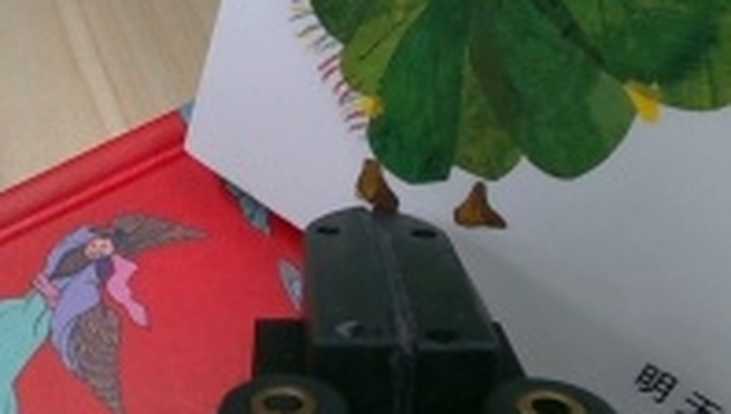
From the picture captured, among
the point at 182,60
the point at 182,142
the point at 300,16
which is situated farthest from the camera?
the point at 182,60

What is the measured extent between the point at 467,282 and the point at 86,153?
0.262ft

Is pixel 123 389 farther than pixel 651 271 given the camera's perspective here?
Yes

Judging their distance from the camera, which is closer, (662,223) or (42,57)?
(662,223)

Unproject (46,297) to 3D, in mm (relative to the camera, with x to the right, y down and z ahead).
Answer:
(-49, 14, 119)

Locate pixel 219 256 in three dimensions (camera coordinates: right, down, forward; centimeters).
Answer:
(-2.2, 0.8, 12.1)

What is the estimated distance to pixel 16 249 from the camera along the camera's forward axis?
0.124 meters

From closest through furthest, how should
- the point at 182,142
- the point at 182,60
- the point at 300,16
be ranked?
1. the point at 300,16
2. the point at 182,142
3. the point at 182,60

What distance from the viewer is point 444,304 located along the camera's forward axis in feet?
0.247

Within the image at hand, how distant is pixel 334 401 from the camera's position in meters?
0.065

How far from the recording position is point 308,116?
98 millimetres

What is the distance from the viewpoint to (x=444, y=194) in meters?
0.092

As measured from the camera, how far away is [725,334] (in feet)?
0.260

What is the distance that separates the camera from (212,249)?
0.401 ft

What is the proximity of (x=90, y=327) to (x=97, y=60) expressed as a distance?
0.063 m

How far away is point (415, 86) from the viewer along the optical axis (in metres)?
0.089

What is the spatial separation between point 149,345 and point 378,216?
0.141ft

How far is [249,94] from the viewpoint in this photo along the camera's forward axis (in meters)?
0.101

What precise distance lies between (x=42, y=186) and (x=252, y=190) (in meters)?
0.037

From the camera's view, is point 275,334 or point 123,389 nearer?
point 275,334

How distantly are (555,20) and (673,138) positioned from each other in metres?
0.016

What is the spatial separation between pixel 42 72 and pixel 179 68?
1.11 inches

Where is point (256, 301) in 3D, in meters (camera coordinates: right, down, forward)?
(-0.016, 0.014, 0.117)
